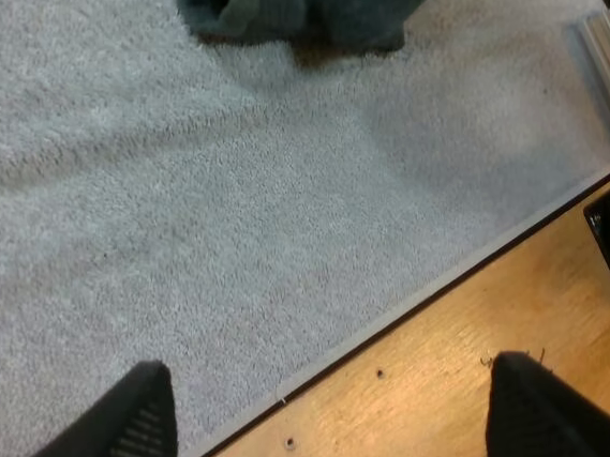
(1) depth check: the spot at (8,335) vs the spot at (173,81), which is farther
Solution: the spot at (173,81)
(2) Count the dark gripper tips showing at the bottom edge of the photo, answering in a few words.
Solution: Two gripper tips
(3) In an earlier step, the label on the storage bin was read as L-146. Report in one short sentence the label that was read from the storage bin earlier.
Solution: The storage bin's label was L-146.
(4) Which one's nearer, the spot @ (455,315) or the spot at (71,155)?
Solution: the spot at (71,155)
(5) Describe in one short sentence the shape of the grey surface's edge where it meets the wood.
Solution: The edge is a straight line running diagonally.
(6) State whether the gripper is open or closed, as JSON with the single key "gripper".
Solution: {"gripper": "open"}
